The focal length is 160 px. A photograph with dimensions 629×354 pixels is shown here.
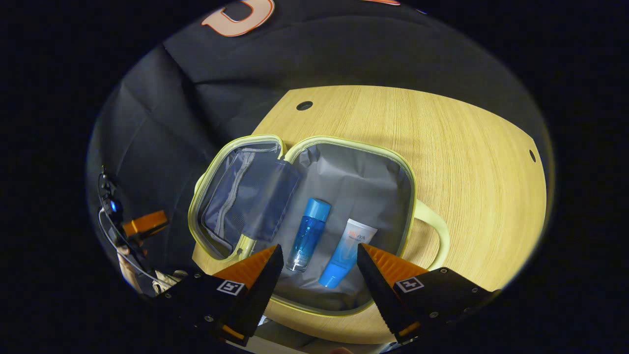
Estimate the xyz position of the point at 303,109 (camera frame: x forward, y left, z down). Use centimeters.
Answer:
(45.4, 3.6, -25.7)

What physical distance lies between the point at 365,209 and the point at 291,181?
13.2 cm

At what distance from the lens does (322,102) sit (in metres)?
0.442

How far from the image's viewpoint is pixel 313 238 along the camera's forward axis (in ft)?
0.729

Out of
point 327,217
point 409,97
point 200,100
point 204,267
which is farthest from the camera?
point 200,100

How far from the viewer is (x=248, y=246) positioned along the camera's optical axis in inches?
7.78

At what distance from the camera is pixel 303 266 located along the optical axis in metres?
0.210

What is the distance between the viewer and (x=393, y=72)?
303 millimetres

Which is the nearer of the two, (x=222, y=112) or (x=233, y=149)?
(x=233, y=149)

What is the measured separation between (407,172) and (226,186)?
14.23 inches

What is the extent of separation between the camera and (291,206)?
27.0 centimetres

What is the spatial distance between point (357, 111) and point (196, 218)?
50.8 cm

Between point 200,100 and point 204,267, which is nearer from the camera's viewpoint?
point 204,267

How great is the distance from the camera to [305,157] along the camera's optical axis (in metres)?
0.285

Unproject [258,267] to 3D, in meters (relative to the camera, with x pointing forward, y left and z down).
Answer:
(0.100, 0.044, 0.075)

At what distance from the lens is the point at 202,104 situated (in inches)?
18.94

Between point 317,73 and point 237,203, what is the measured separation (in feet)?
1.616

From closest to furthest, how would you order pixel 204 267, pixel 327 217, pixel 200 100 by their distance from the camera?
pixel 327 217, pixel 204 267, pixel 200 100

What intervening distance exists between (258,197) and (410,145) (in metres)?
0.304

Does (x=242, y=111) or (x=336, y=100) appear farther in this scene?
(x=242, y=111)

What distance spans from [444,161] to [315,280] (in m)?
0.329

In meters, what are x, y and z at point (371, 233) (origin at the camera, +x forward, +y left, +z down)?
(0.205, -0.081, 0.085)

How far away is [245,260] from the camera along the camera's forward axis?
0.354ft
